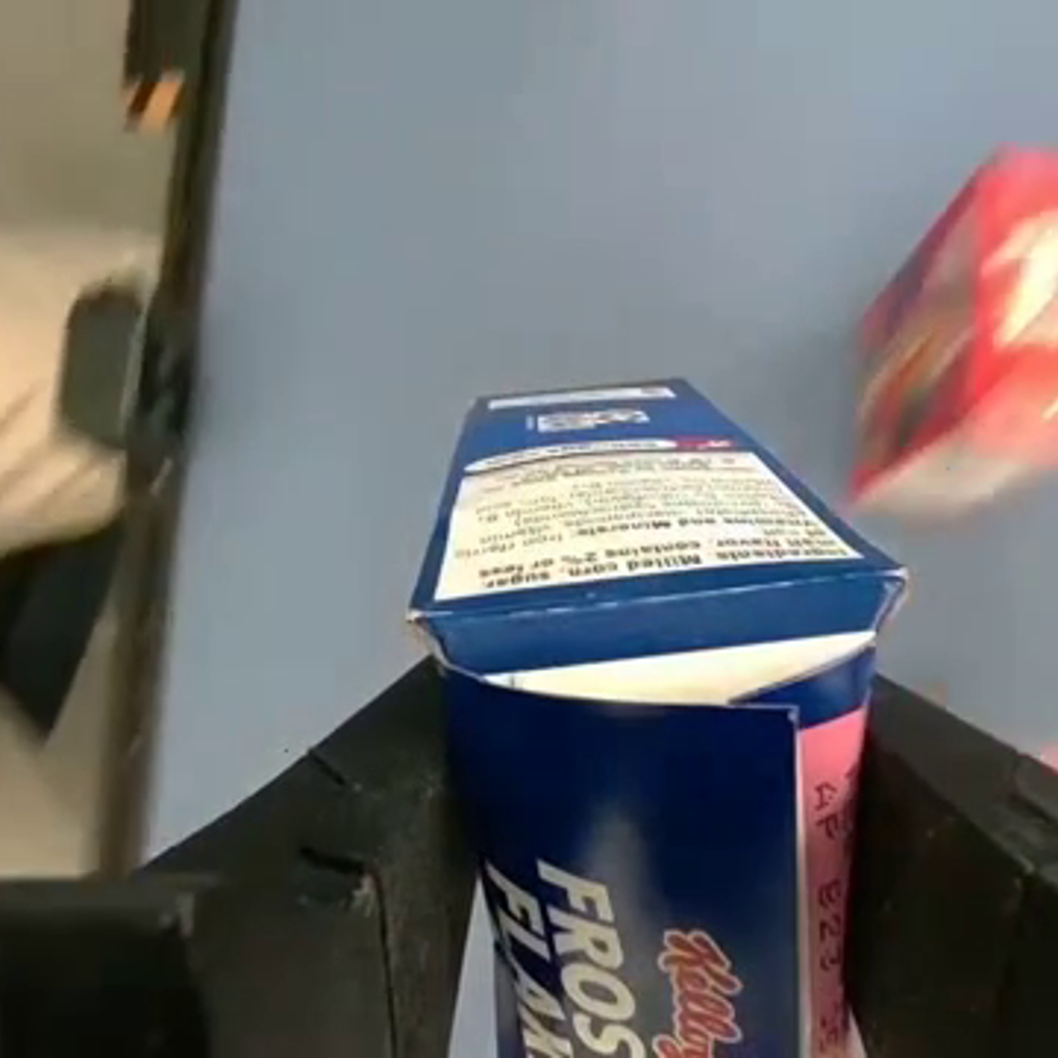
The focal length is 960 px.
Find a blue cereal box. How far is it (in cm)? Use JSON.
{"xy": [650, 598], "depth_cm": 8.0}
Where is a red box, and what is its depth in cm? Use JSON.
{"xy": [1012, 324], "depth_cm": 23.9}
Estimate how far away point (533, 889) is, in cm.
8.1
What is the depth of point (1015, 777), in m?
0.071
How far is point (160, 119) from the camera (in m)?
0.388
